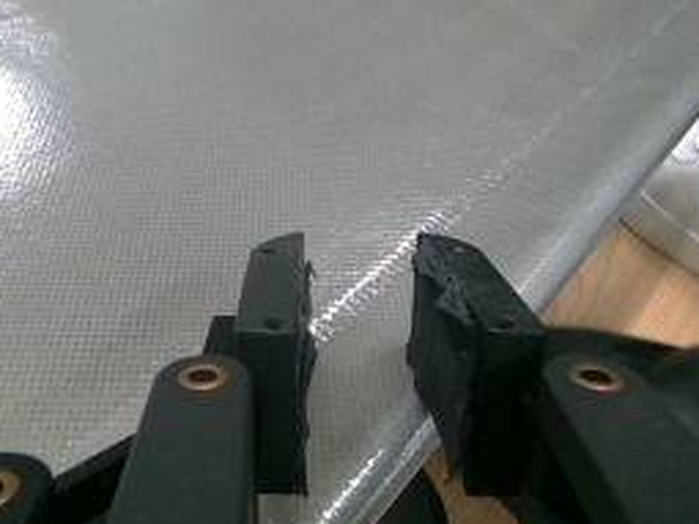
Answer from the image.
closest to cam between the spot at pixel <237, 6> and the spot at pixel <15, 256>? the spot at pixel <15, 256>
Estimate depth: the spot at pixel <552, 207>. 5.3 inches
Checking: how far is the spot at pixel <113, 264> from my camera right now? 4.7 inches
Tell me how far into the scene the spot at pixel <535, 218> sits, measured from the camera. 5.1 inches
